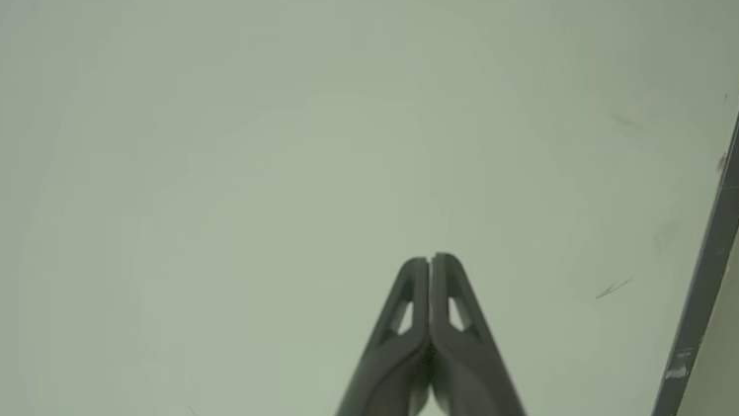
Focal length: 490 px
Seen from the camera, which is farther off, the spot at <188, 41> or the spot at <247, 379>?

the spot at <247, 379>

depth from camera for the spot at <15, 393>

58.5 centimeters

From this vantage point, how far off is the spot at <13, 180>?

50.7 centimeters

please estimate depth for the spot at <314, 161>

55.1 centimeters

